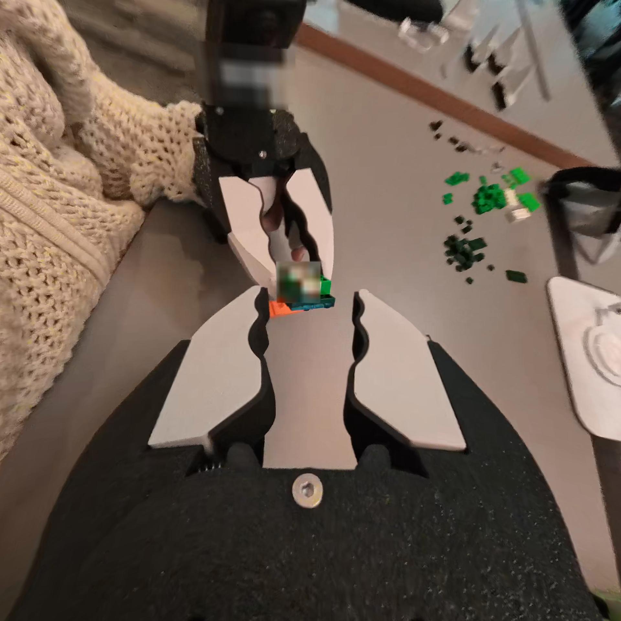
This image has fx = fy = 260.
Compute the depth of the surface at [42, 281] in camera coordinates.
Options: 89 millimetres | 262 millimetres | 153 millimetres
153 millimetres
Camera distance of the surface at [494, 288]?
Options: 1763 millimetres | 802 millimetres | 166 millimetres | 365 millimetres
365 millimetres
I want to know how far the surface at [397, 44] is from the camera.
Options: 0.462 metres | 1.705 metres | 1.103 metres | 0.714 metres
0.462 metres
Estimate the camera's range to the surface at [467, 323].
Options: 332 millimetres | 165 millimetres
332 millimetres
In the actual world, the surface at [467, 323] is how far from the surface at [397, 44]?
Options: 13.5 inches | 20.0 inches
20.0 inches
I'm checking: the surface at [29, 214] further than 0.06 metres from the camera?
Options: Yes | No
Yes
